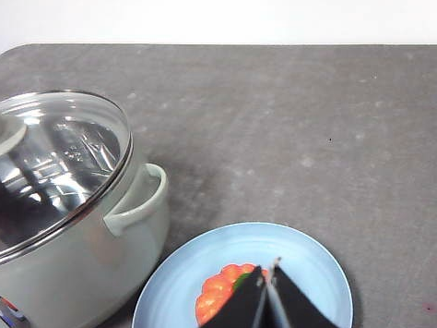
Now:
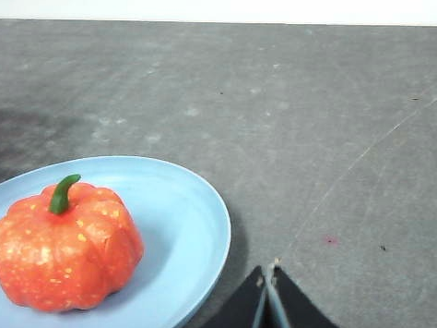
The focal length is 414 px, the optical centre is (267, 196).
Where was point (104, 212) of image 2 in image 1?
hidden
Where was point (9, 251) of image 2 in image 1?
hidden
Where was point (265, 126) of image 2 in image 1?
[370, 180]
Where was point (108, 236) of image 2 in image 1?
hidden
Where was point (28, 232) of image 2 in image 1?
hidden
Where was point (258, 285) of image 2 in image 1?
on the gripper
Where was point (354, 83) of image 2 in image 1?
out of view
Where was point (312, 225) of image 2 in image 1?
[413, 291]
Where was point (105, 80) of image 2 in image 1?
[231, 124]
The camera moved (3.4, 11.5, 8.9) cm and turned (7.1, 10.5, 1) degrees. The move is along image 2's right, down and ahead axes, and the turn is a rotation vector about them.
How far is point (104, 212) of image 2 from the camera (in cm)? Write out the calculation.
Same point in image 1: hidden, so can't triangulate
Depth ~ 23.7 cm
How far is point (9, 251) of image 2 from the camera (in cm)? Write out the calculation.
Same point in image 1: hidden, so can't triangulate
Depth ~ 21.9 cm
